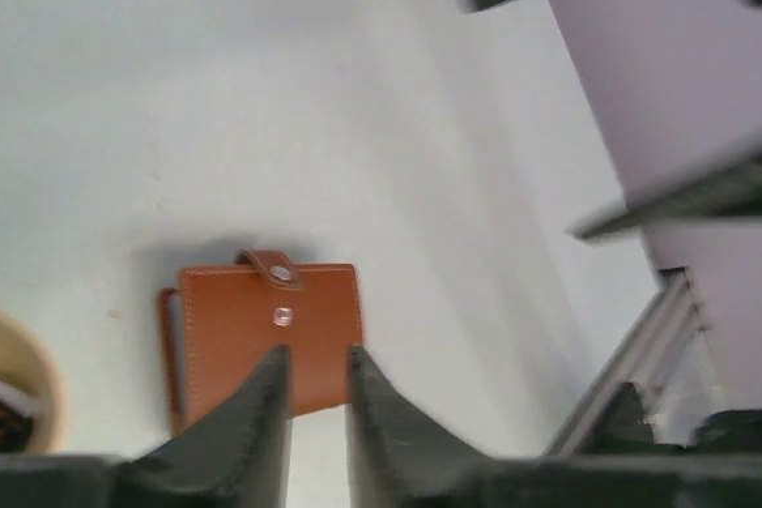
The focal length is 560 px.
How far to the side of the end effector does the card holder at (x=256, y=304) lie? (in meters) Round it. left: 0.03
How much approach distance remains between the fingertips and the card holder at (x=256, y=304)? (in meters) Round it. 0.08
